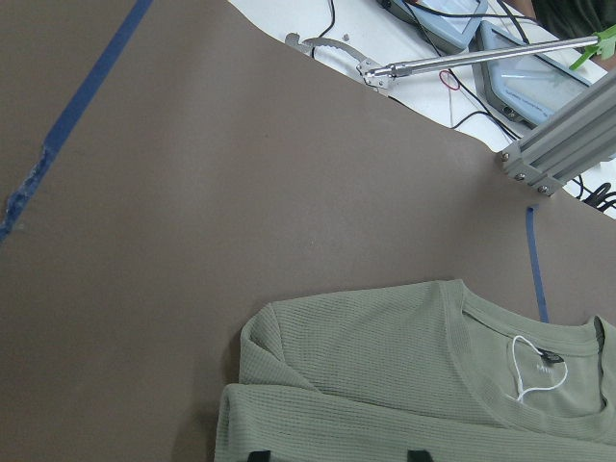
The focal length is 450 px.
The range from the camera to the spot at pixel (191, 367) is 238 millimeters.
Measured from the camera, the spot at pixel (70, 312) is 224 millimeters away.
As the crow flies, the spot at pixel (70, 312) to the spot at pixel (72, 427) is 55 millimeters.
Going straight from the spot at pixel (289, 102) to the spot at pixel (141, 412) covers 256 millimeters.
